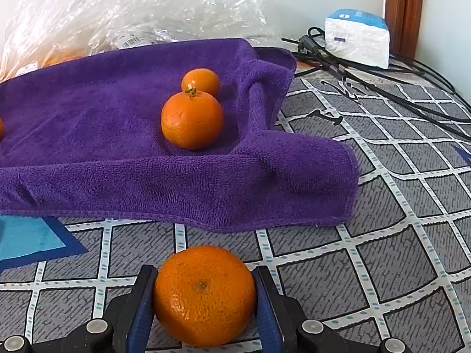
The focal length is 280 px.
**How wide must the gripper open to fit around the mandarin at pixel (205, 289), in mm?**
~37 mm

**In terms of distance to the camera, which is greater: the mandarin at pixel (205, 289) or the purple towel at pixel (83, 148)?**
The purple towel

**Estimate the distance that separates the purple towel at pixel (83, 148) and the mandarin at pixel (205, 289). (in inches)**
~6.4 in

